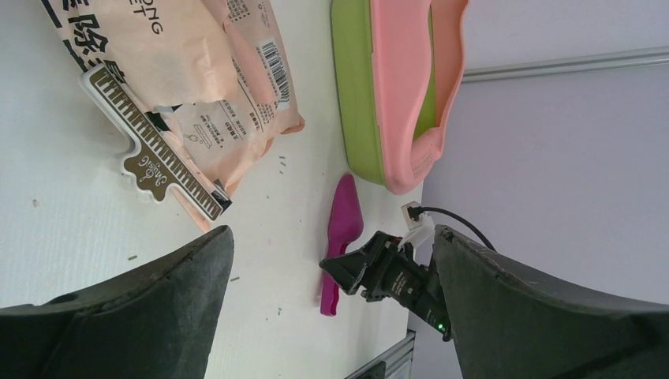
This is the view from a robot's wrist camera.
Measure the gap from the fingertips to the magenta scoop near x=345, y=228.
1. 0.424 m 2. 0.857 m 3. 0.210 m
1.
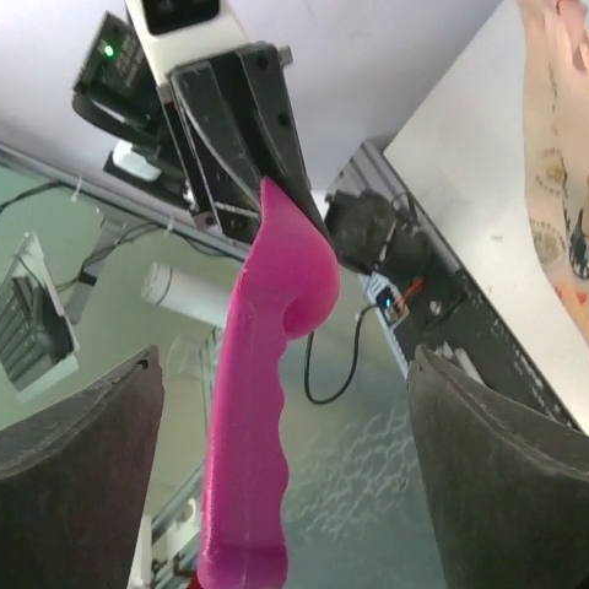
Measure the gap from the fingertips to the scoop near x=286, y=287.
1. 0.069 m 2. 0.046 m
1.
